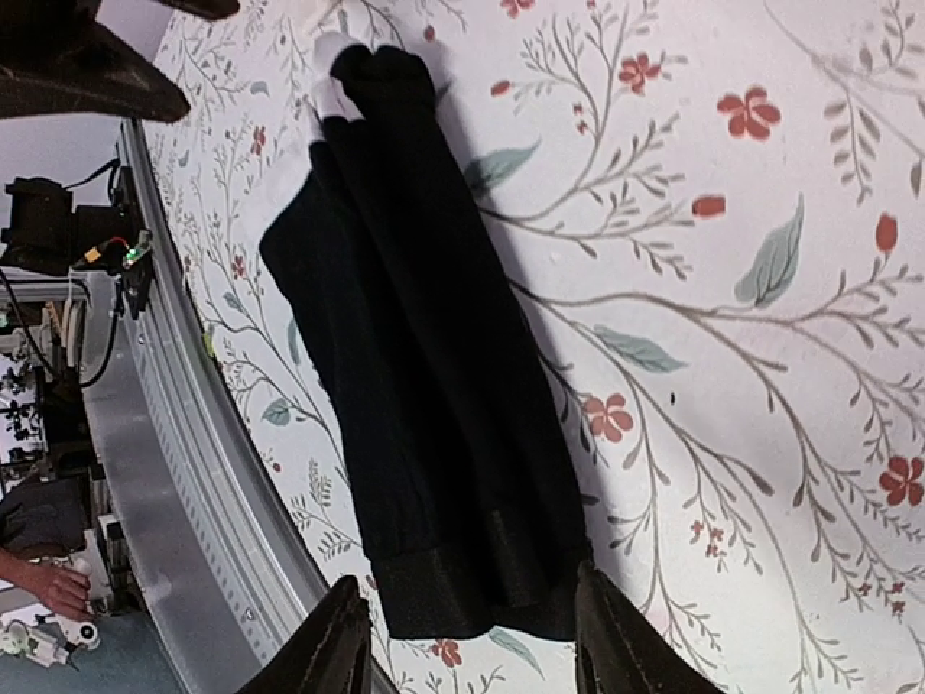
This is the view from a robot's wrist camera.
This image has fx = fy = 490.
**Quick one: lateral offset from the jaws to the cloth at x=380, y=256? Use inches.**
1.1 left

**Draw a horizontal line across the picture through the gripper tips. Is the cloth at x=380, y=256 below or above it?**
above

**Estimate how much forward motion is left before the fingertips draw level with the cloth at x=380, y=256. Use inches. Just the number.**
3.3

